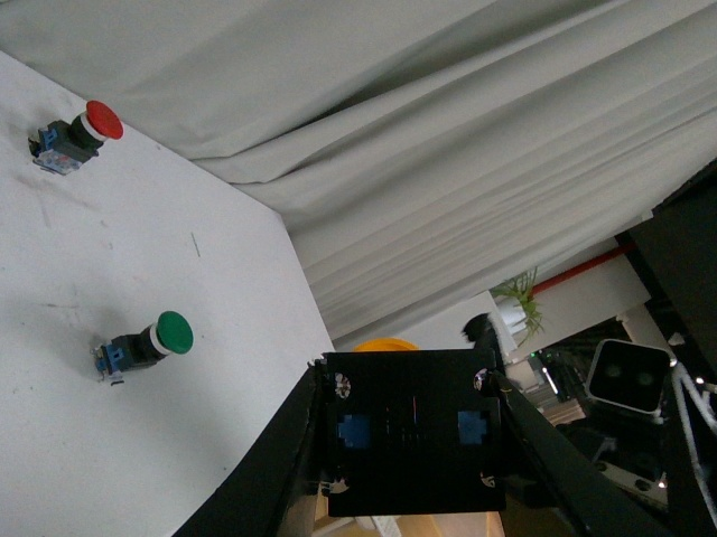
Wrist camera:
Operator: To move the green button @ x=175, y=335 toward the frame edge it is already nearest, should the wrist yaw left or right?
Robot: right
Operator: Cropping in from just one edge, from which edge, top or bottom, would the red-capped button @ x=105, y=122 survive longer than the green button @ x=175, y=335?
Robot: bottom
